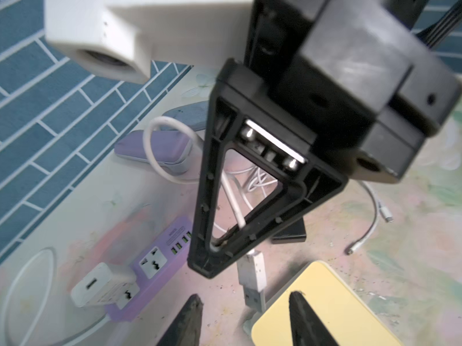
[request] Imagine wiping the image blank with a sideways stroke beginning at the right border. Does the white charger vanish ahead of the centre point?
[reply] No.
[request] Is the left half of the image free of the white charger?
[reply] No.
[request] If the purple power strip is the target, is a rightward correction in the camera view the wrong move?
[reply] Yes.
